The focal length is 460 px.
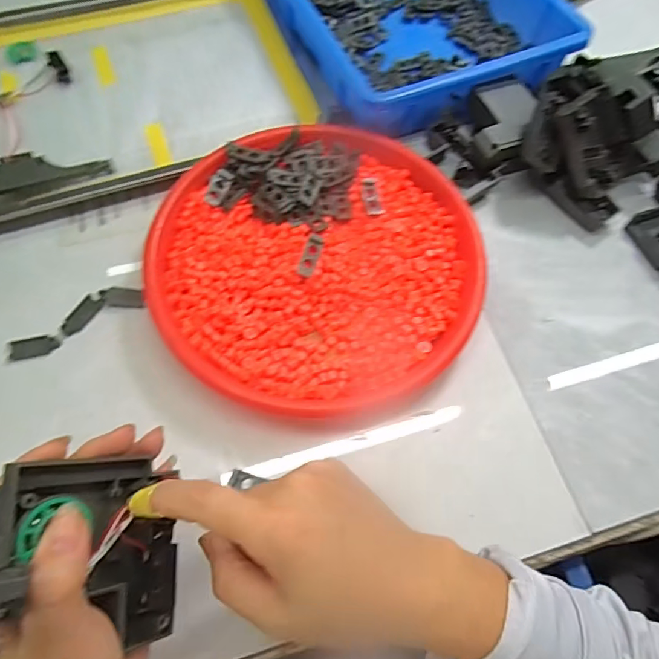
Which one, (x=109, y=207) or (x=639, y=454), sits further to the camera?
(x=109, y=207)

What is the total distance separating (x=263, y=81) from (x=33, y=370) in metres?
0.345

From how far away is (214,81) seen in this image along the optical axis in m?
0.469

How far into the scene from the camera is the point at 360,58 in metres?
0.479

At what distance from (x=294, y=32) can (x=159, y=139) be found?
0.619 ft

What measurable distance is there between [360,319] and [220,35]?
1.210ft

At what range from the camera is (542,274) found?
0.388 meters

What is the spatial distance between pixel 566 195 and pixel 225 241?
296mm

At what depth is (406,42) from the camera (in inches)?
19.57

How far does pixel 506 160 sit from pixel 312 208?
0.178 metres

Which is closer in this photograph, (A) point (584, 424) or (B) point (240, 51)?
(A) point (584, 424)

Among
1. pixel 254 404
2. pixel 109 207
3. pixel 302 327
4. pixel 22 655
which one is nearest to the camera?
pixel 22 655

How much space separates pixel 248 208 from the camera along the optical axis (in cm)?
38.5

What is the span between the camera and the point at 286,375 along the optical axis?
13.07 inches

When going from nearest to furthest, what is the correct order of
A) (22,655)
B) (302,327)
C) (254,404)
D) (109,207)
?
(22,655) < (254,404) < (302,327) < (109,207)

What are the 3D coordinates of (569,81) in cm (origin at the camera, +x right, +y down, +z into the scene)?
(20.2, -20.9, 38.9)

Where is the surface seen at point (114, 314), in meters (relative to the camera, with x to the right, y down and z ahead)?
(-0.167, -0.012, 0.359)

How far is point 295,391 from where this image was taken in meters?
0.323

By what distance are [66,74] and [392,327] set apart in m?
0.408

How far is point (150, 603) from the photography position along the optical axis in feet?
0.688

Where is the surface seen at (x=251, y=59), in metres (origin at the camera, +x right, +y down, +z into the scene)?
(-0.082, -0.281, 0.481)

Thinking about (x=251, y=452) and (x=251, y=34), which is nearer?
(x=251, y=452)

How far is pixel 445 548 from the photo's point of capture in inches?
8.82
